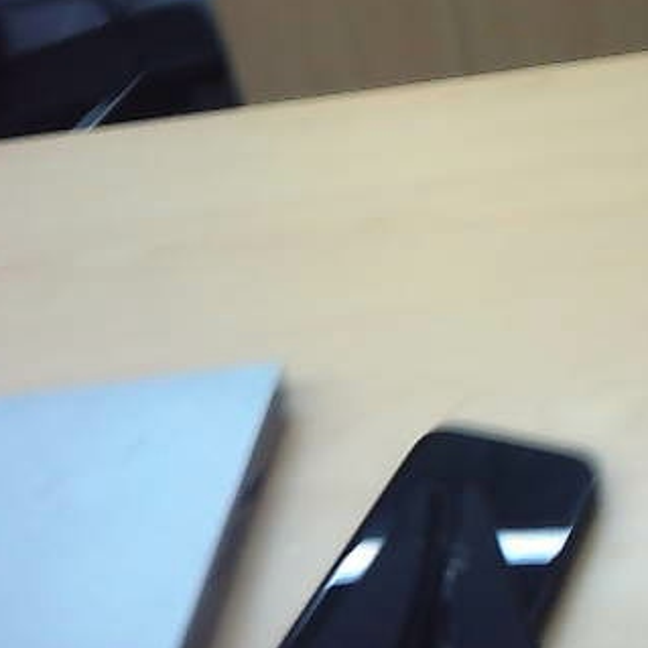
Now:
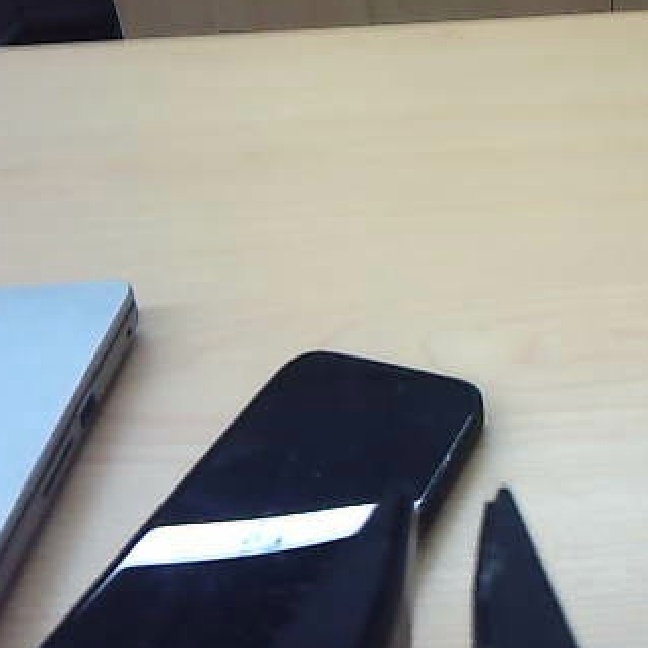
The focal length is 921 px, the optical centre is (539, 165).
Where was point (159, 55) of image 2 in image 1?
[277, 123]
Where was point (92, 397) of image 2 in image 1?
[251, 480]
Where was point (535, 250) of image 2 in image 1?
[639, 311]
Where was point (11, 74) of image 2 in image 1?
[149, 151]
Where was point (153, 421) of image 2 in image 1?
[306, 498]
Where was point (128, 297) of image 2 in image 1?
[275, 383]
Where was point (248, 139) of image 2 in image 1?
[365, 206]
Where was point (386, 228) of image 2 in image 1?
[498, 293]
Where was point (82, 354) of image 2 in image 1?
[241, 439]
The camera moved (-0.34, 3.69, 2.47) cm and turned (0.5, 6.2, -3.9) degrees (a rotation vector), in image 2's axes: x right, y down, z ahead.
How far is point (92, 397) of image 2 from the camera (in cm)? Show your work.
Match in image 1: (251, 480)
Lens distortion: small
With the camera's turn undone = (251, 480) rotated by (-0.5, -6.2, 3.9) degrees = (114, 478)
Shift in y = 478 - 397 = 81 px
Pixels from centre = 478 - 165 = 313 px
Depth = (focal length * move down - pixels from centre * move ahead) / shift = (921 * 3.69 - 313 * 2.47) / 81 = (3398.49 - 773.11) / 81 = 2625.38 / 81 = 32.4 cm
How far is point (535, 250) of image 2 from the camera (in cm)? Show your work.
Match in image 1: (639, 311)
Lens distortion: small
With the camera's turn undone = (639, 311) rotated by (-0.5, -6.2, 3.9) degrees = (529, 322)
Shift in y = 322 - 250 = 72 px
Pixels from centre = 322 - 165 = 157 px
Depth = (focal length * move down - pixels from centre * move ahead) / shift = (921 * 3.69 - 157 * 2.47) / 72 = (3398.49 - 387.79) / 72 = 3010.7 / 72 = 41.8 cm
